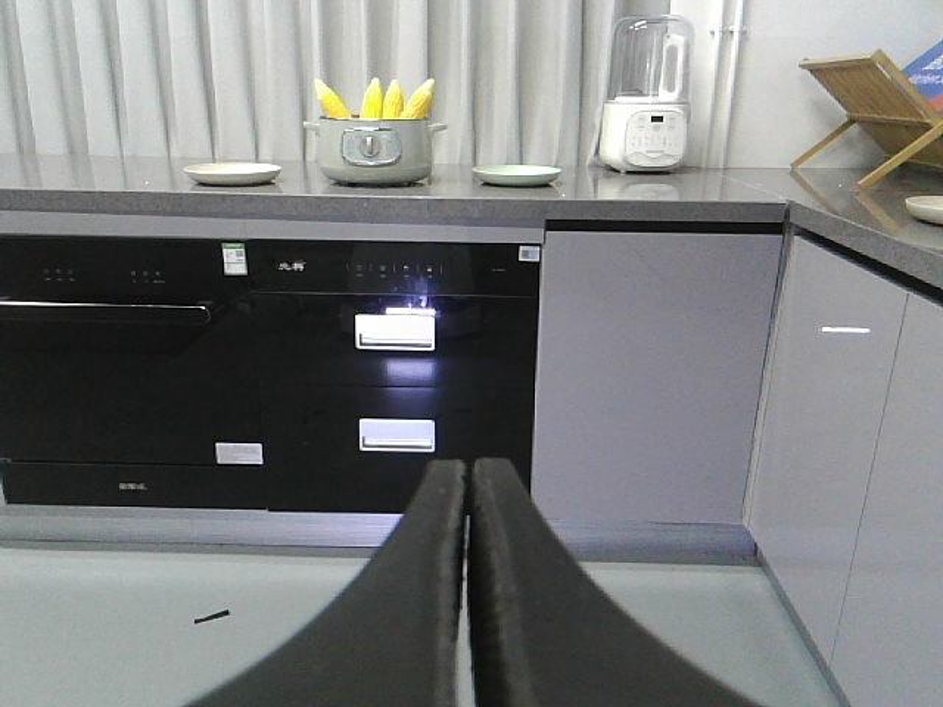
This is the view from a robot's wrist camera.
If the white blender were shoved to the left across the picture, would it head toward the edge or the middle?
the middle
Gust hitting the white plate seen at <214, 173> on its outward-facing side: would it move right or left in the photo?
right
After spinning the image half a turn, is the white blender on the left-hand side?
yes
